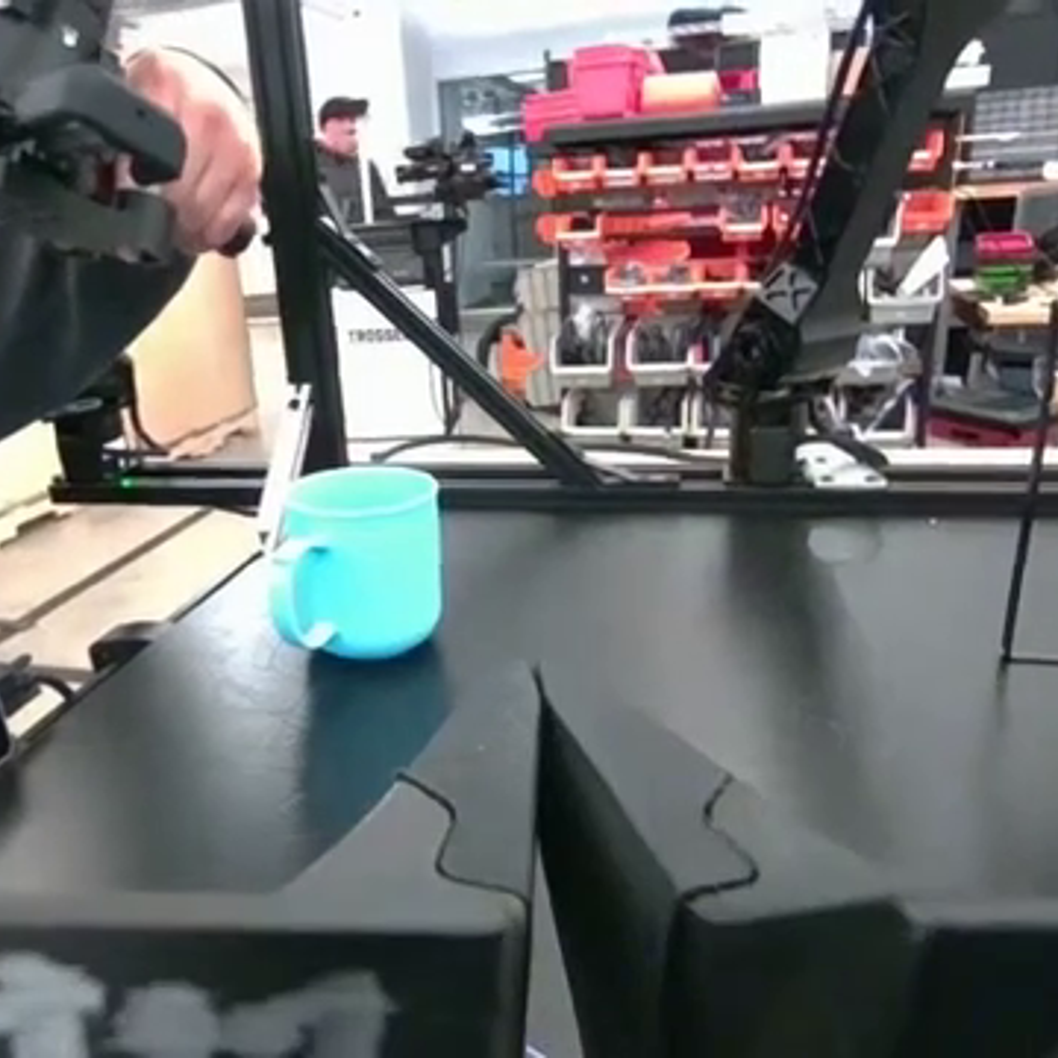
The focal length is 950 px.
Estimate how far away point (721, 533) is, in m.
0.685
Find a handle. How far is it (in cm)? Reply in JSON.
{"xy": [292, 553], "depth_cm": 49.9}
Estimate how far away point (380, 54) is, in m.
3.913
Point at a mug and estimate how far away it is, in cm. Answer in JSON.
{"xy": [357, 568], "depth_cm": 50.6}
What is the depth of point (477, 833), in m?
0.065
